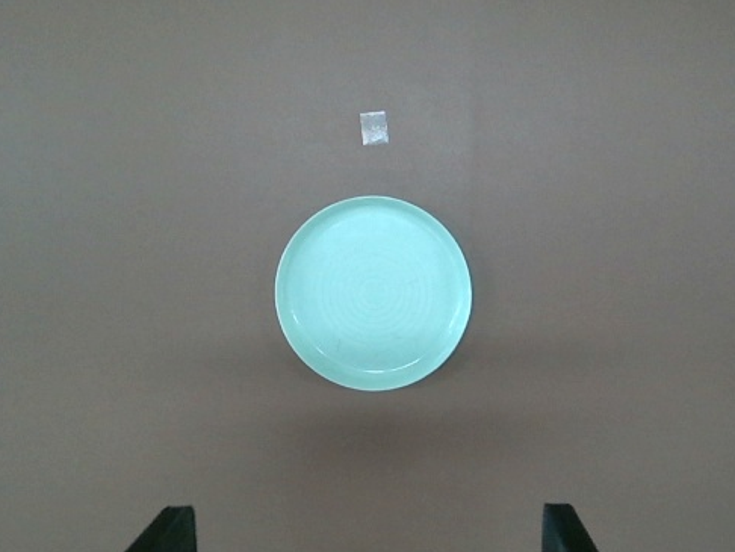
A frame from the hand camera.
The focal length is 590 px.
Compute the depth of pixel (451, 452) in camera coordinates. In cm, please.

57.5 cm

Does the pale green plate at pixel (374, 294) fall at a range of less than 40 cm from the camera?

no

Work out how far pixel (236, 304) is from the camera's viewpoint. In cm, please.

57.8 cm

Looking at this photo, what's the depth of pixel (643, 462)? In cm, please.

56.1 cm

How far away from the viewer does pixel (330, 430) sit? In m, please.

0.582 m

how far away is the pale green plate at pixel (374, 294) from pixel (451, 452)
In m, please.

0.177 m

